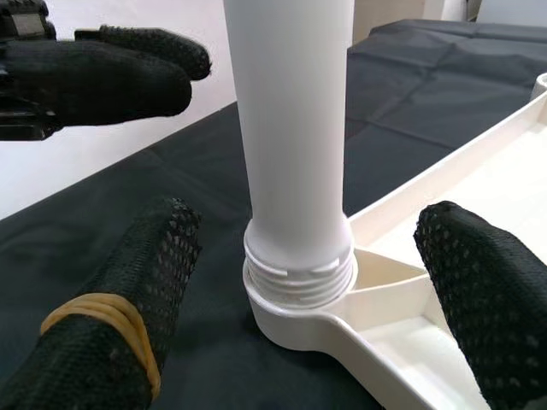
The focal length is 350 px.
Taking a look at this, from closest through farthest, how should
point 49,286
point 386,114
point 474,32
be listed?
point 49,286, point 386,114, point 474,32

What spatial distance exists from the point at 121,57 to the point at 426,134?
31.4cm

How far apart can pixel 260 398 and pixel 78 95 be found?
0.152 m

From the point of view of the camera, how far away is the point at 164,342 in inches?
2.65

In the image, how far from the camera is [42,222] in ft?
0.893

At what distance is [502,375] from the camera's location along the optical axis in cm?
6.4

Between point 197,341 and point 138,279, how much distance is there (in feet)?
0.427

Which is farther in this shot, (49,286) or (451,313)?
(49,286)

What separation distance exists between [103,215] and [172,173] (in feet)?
0.229

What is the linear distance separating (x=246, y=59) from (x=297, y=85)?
0.020 meters

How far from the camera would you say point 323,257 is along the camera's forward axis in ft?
0.522

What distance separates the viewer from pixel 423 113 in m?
0.400

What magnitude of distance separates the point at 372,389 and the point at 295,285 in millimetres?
56

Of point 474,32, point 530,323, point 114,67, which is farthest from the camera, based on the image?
point 474,32

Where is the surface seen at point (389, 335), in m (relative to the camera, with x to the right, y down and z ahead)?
(0.059, 0.069, 0.176)

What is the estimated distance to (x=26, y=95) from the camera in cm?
13.4

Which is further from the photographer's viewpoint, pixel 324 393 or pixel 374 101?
pixel 374 101

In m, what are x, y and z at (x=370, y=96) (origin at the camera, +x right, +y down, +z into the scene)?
(0.125, -0.133, 0.445)

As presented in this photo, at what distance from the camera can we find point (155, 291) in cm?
6.8

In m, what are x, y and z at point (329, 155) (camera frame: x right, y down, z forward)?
(0.022, -0.018, 0.137)

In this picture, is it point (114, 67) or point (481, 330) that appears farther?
point (114, 67)

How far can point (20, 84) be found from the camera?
131mm

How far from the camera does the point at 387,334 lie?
6.95 inches
